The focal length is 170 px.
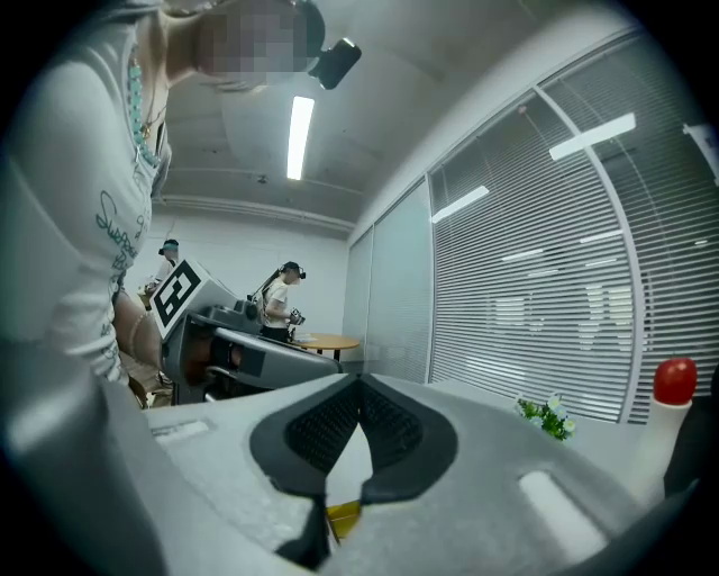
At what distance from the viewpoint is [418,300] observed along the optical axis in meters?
1.362

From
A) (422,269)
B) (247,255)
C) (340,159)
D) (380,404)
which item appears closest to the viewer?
(380,404)

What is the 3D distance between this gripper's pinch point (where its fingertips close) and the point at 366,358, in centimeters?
217.0

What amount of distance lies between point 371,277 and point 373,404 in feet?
7.339

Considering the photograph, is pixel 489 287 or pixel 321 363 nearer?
pixel 321 363

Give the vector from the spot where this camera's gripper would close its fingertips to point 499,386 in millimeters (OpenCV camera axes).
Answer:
(704, 433, 545)

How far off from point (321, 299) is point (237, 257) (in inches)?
72.59

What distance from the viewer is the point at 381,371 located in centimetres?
173.4

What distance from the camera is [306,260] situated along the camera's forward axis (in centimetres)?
325.0

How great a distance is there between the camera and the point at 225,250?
107.16 inches

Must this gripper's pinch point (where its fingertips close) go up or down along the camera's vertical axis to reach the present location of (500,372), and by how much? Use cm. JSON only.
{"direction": "down", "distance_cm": 36.5}

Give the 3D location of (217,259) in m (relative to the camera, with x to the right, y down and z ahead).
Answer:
(-2.750, -0.590, 2.653)

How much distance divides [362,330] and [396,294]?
90.3cm

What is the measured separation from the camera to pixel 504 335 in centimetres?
68.9

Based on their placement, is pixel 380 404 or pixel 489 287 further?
pixel 489 287

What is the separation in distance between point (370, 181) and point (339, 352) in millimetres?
2828

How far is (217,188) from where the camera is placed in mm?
2360

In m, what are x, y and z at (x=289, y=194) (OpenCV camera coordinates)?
(-1.391, -1.853, 2.881)

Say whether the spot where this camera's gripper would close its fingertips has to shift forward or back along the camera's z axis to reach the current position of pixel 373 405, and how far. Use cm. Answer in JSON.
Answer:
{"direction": "back", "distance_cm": 1.9}

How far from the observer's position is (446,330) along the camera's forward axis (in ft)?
3.452

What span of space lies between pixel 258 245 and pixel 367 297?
237.1cm

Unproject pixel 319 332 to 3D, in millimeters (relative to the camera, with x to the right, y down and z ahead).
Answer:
(-799, 805, 3142)

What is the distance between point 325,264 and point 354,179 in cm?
171.6

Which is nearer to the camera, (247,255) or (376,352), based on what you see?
(376,352)

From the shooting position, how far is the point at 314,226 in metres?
3.393

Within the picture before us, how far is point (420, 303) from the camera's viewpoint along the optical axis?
4.383ft

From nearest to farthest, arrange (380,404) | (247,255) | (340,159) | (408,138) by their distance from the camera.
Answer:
1. (380,404)
2. (408,138)
3. (340,159)
4. (247,255)
